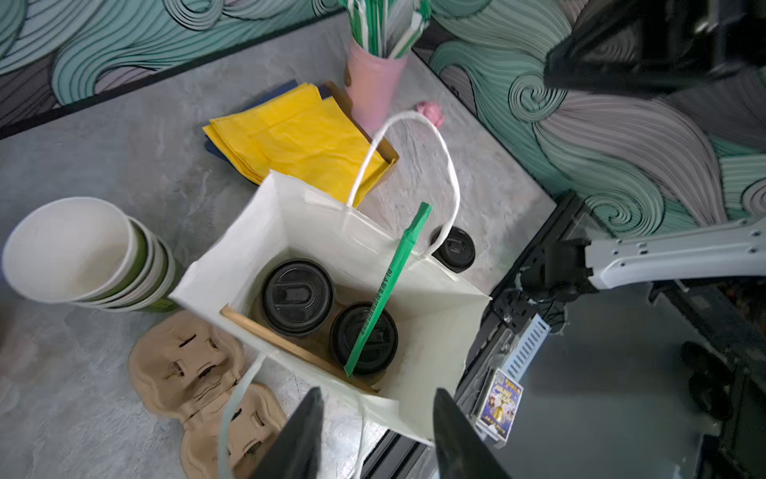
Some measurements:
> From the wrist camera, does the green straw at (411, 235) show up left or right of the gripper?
Right.
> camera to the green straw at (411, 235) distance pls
0.214 m.
